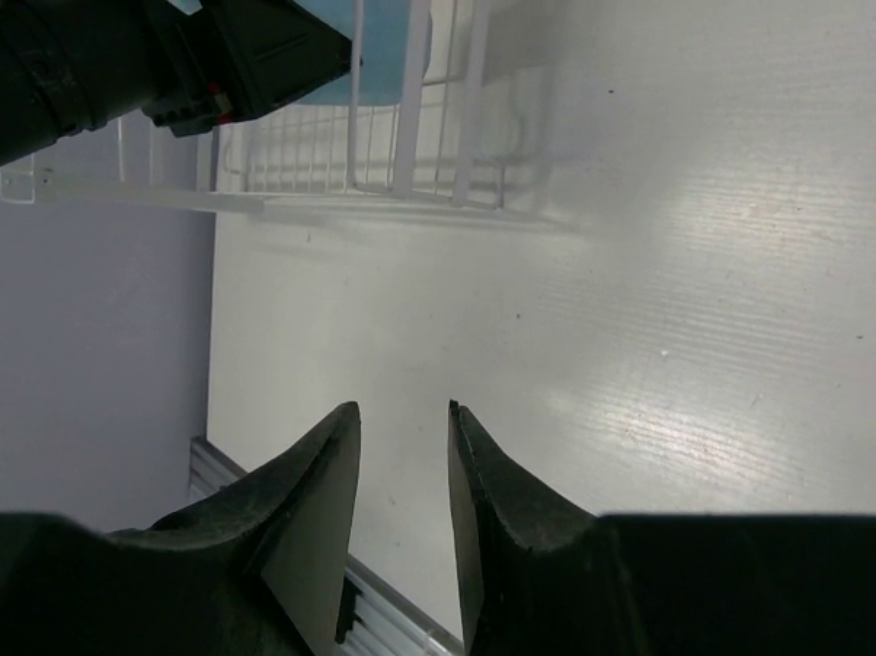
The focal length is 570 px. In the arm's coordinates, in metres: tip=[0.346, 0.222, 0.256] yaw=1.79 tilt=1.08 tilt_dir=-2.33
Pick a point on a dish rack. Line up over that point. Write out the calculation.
Dish rack: pixel (408, 152)
Where the gripper would land: (732, 363)
Error right in the picture ≈ -0.154 m
Error up in the picture ≈ 0.128 m
Picture right, in the arm's axes = (cos(yaw), sin(yaw)) = (cos(1.79), sin(1.79)) = (-0.217, 0.976)
Picture up, in the arm's axes = (-sin(yaw), cos(yaw)) = (-0.976, -0.217)
Move = error right × picture right + error up × picture up = -0.154 × (-0.217, 0.976) + 0.128 × (-0.976, -0.217) = (-0.092, -0.178) m
Target = tip + move = (0.346, 0.222) + (-0.092, -0.178) = (0.254, 0.044) m
Length of the move = √((-0.092)² + (-0.178)²) = 0.200 m
Already lined up (within 0.02 m)? 0.200 ≥ 0.02, so no
